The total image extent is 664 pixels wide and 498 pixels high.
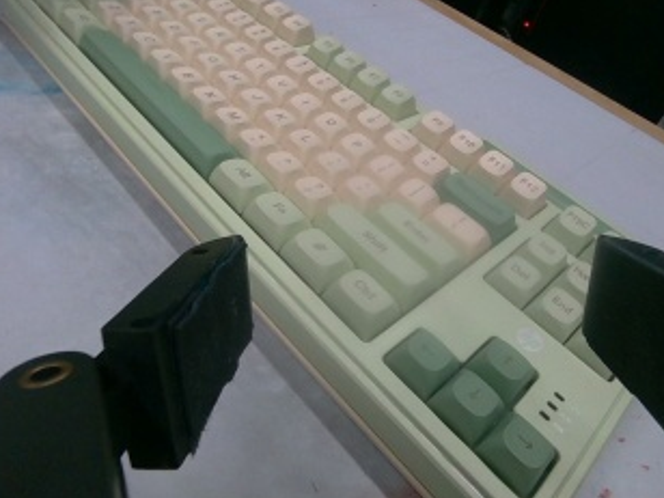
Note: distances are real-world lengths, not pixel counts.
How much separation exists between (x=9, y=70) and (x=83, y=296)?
0.521 feet

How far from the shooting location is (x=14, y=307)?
16.4cm

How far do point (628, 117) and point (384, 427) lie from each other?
43.8 centimetres

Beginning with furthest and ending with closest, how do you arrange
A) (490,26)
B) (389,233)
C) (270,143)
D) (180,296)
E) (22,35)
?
(490,26) > (22,35) > (270,143) > (389,233) > (180,296)

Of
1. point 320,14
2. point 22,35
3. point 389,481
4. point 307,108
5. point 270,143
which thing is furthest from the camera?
point 320,14

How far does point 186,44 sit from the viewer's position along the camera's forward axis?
25.1cm

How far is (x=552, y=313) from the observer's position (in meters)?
0.164

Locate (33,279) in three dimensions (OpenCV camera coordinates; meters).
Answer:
(-0.102, 0.010, 0.172)

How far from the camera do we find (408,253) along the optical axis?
17.7 centimetres

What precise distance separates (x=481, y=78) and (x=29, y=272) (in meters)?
0.346

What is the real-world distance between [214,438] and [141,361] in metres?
0.088

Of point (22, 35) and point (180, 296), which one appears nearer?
point (180, 296)

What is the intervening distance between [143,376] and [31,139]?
7.87 inches

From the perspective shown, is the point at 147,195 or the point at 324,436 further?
the point at 147,195

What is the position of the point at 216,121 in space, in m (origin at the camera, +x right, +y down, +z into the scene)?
(-0.050, -0.056, 0.213)

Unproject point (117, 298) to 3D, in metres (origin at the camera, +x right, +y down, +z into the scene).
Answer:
(-0.075, 0.017, 0.173)

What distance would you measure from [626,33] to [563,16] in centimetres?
26.3

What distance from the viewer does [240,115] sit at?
0.709 ft

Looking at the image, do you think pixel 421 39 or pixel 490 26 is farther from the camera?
pixel 490 26

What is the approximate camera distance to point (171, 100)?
215mm

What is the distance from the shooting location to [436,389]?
0.142 meters

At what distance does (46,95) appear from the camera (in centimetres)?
24.7

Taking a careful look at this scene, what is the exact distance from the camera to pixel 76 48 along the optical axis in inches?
9.58
